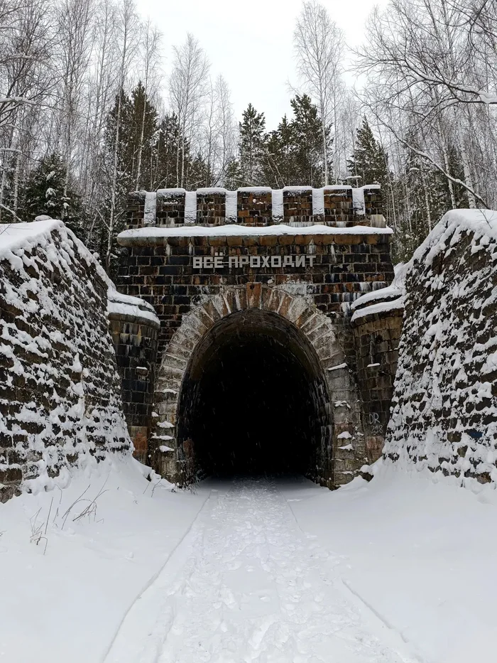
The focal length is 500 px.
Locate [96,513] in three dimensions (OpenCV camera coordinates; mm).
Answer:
(-1785, 2140, 5883)

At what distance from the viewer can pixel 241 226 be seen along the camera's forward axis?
10422 mm

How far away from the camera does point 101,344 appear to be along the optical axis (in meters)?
8.42

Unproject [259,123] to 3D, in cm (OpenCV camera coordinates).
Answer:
(63, -1199, 2880)

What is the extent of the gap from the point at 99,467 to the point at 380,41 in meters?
8.01

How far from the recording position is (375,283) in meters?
10.1

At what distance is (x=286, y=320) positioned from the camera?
1025 cm

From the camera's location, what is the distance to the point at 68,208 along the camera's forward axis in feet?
53.0

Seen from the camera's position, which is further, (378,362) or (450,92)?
(378,362)

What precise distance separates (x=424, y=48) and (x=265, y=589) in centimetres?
795

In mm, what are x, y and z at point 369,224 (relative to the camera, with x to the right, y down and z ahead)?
(2523, -2220, 10414)

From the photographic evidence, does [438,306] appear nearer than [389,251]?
Yes

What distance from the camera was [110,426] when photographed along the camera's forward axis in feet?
26.7

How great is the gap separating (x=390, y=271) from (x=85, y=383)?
636cm

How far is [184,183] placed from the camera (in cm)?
2281

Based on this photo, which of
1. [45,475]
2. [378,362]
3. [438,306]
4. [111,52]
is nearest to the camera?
[45,475]

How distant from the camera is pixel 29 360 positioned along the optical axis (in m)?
5.51

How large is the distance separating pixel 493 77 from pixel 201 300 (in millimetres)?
6394

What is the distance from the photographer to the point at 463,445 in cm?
567

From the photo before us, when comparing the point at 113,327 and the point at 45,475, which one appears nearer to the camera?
the point at 45,475

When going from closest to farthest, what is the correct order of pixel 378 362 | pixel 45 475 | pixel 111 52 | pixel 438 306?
pixel 45 475
pixel 438 306
pixel 378 362
pixel 111 52

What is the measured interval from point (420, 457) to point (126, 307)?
18.8ft

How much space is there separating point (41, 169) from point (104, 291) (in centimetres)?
942
